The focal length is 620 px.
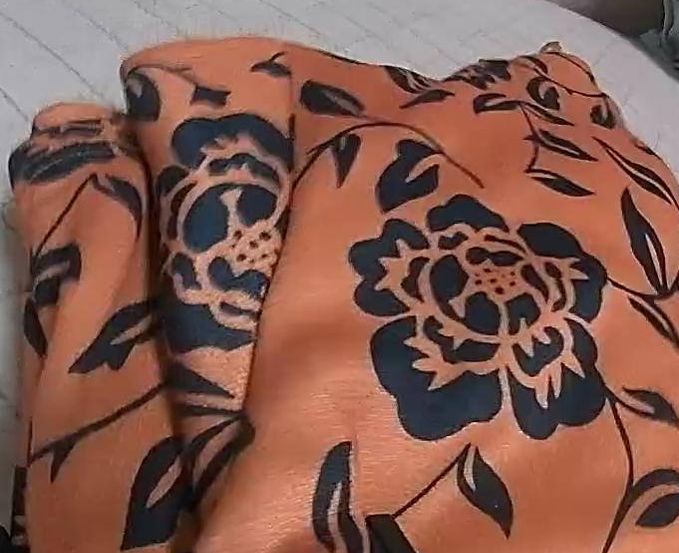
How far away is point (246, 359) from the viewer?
0.107 m

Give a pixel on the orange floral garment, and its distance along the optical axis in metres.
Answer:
(456, 303), 0.130 metres

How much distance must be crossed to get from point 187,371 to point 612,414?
0.095 meters

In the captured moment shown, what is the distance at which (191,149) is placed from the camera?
128 millimetres

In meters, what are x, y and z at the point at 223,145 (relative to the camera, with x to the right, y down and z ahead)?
(-0.024, -0.029, 0.130)

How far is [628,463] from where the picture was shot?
123 mm

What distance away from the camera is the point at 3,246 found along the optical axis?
165 mm

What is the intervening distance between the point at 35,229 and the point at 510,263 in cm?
10.9

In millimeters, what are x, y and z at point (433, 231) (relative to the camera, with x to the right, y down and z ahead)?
(22, -11, 141)

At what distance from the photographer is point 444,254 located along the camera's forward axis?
13.7 cm

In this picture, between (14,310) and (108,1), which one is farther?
(108,1)

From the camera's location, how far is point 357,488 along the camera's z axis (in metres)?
0.100

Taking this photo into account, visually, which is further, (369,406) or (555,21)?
(555,21)

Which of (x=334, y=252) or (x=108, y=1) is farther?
(x=108, y=1)

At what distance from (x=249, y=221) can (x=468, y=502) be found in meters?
0.069

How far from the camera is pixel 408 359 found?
0.386 feet

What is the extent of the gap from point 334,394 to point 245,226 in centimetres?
3.8

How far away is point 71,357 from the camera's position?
10.6 cm
